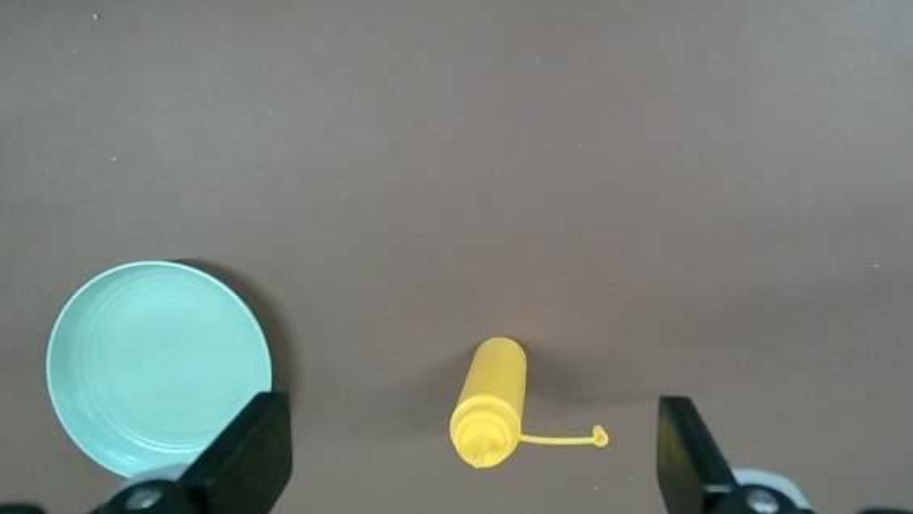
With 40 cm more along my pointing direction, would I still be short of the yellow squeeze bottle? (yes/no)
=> no
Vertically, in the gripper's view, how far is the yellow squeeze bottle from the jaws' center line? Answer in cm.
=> down: 13.2 cm
